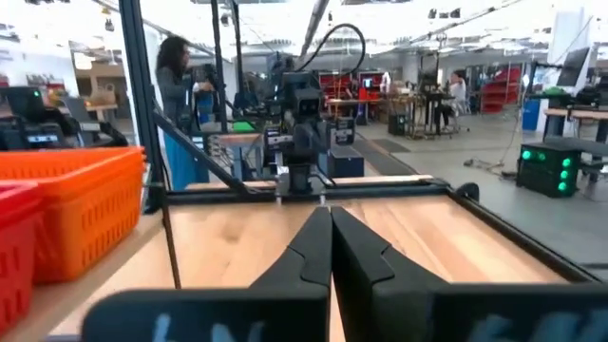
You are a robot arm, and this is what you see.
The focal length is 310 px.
The picture puts the spot at (x=116, y=193) at a depth of 0.8 ft.
The estimated depth of the spot at (x=427, y=168) from the camera is 12.2 ft.
From the lens, the orange baskets at pixel (x=76, y=209) are about 0.7 ft away.
The spot at (x=480, y=228) sits 1.9 ft from the camera.
